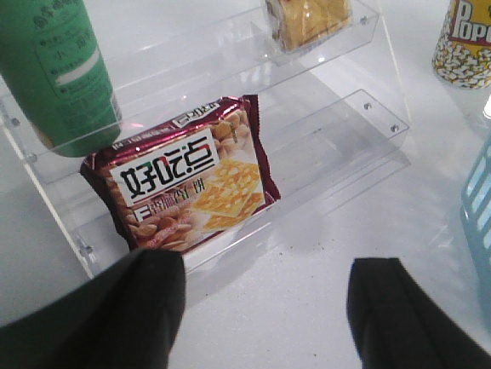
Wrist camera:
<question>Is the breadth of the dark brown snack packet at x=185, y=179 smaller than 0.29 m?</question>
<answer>Yes</answer>
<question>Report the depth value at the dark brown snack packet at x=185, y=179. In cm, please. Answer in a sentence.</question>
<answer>Relative to the camera, the dark brown snack packet at x=185, y=179 sits at a depth of 33.0 cm.</answer>
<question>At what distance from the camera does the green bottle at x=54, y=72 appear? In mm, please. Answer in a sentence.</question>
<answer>The green bottle at x=54, y=72 sits 269 mm from the camera.</answer>
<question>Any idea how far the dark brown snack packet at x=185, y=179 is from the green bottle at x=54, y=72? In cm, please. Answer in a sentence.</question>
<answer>The dark brown snack packet at x=185, y=179 and the green bottle at x=54, y=72 are 11.6 cm apart.</answer>
